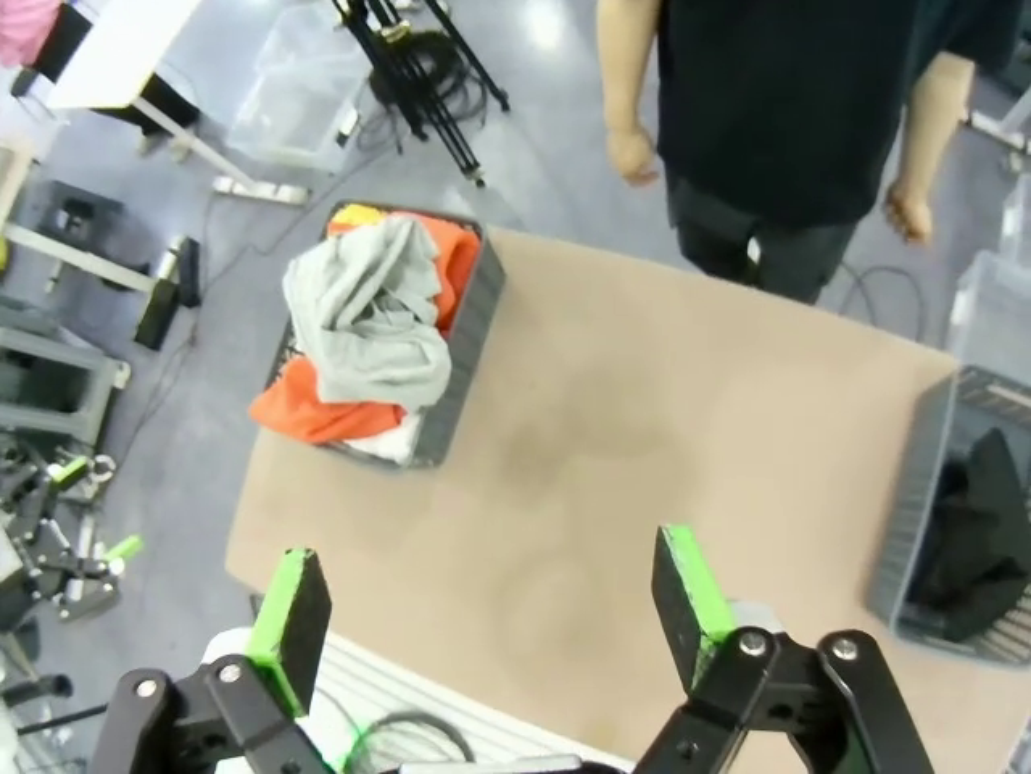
Would the part of the grey basket near x=975, y=402 survive a crop that discards the left half of the image?
yes

Where, right or left, would the grey garment near x=360, y=291 be in a top-bottom flipped copy of the picture?
left

To centre the bundled black garment near x=972, y=576 in view, should the wrist camera pan left or right?
right

